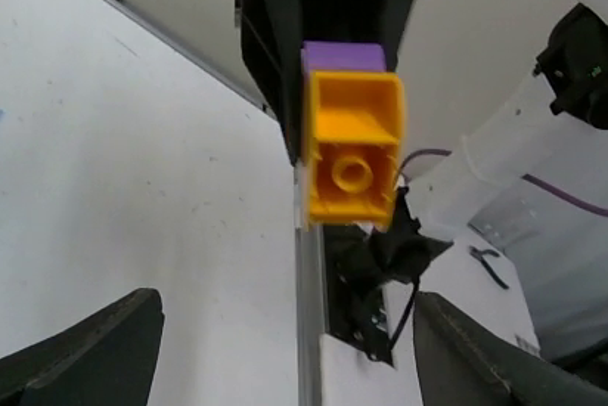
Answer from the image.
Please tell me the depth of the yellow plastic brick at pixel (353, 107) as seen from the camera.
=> 21.1 centimeters
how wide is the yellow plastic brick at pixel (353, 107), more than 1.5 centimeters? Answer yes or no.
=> yes
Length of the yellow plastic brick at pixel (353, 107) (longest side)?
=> 5.6 centimeters
